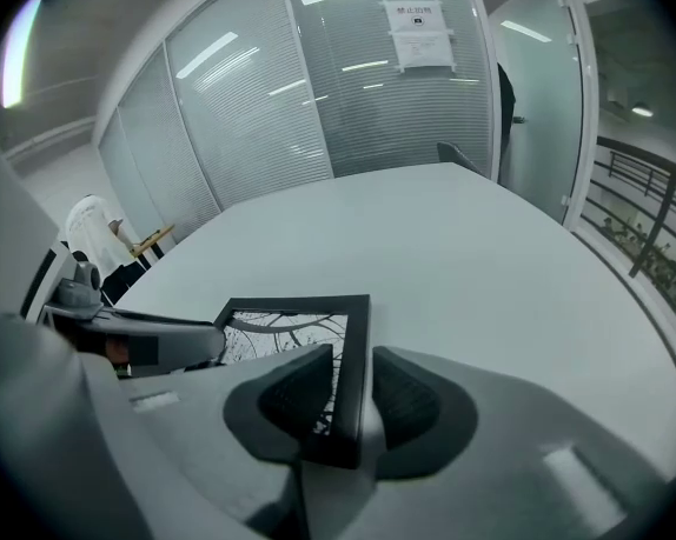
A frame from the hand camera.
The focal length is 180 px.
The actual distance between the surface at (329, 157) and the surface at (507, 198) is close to 108.6 cm.
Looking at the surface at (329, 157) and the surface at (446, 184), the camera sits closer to the surface at (446, 184).
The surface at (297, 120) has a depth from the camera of 92.3 cm.
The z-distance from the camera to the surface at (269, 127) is 97.2 cm.
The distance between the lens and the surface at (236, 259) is 31.2 cm.
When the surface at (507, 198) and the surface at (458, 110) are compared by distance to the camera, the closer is the surface at (507, 198).
